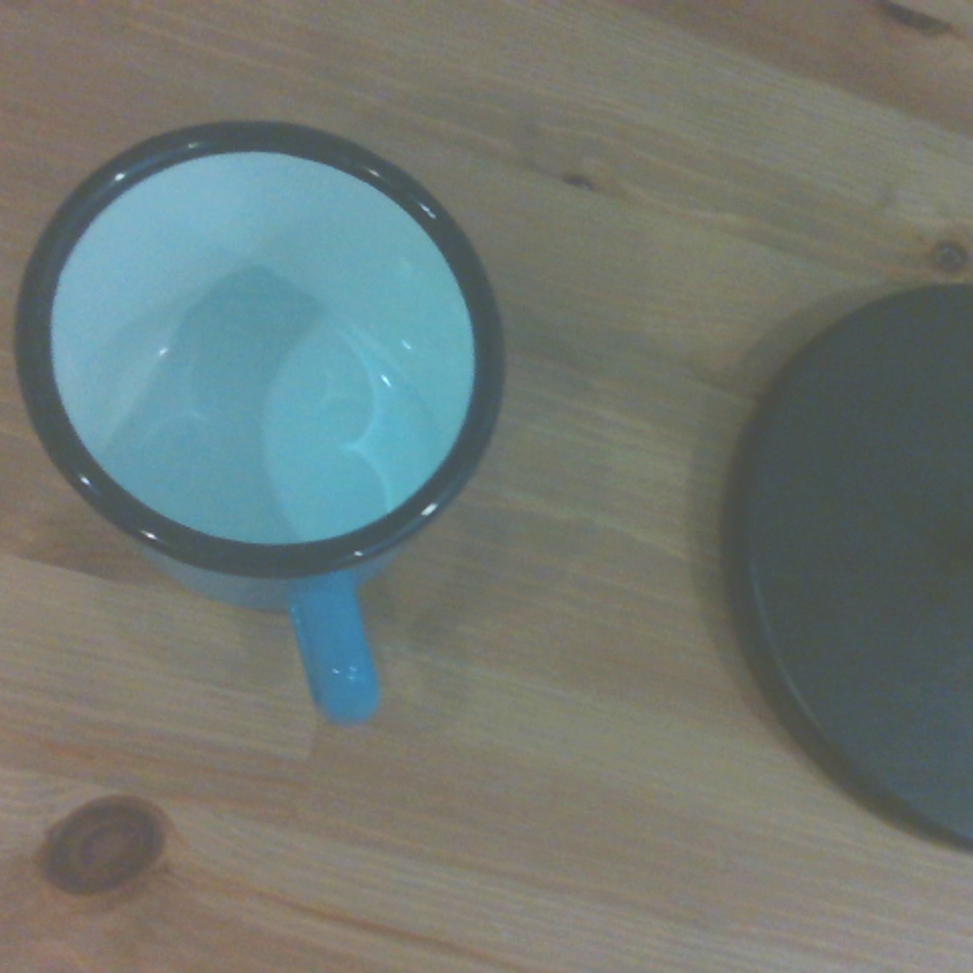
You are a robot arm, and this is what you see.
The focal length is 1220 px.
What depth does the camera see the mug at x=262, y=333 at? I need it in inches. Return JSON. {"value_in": 11.9}
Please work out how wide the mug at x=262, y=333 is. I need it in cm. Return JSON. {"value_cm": 9.2}
